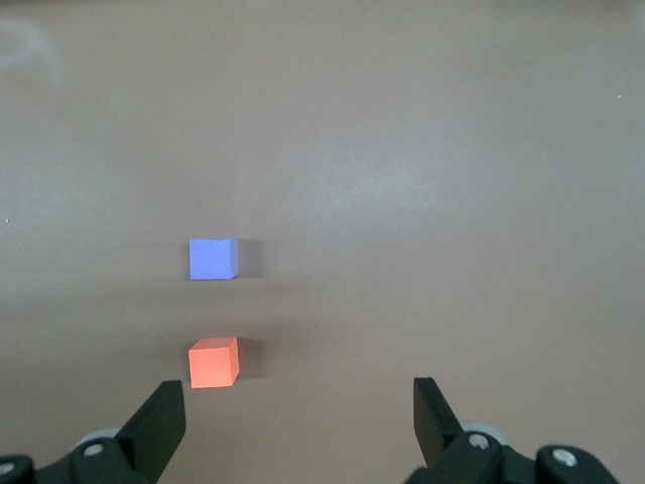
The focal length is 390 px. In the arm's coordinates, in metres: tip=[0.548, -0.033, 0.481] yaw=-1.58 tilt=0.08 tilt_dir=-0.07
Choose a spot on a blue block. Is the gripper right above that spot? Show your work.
Blue block: pixel (214, 256)
Spot straight below the gripper: (314, 269)
Error right in the picture ≈ -0.148 m
Error up in the picture ≈ 0.029 m
Picture right, in the arm's axes = (cos(yaw), sin(yaw)) = (cos(-1.58), sin(-1.58)) = (-0.009, -1.000)
Picture up, in the arm's axes = (-sin(yaw), cos(yaw)) = (1.000, -0.009)
Move = error right * picture right + error up * picture up = -0.148 * (-0.009, -1.000) + 0.029 * (1.000, -0.009) = (0.030, 0.148) m
Goal = tip + move = (0.548, -0.033) + (0.030, 0.148) = (0.578, 0.115) m
Distance to move = sqrt(0.030^2 + 0.148^2) = 0.151 m
Lined up (within 0.02 m)? 0.151 >= 0.02, so no
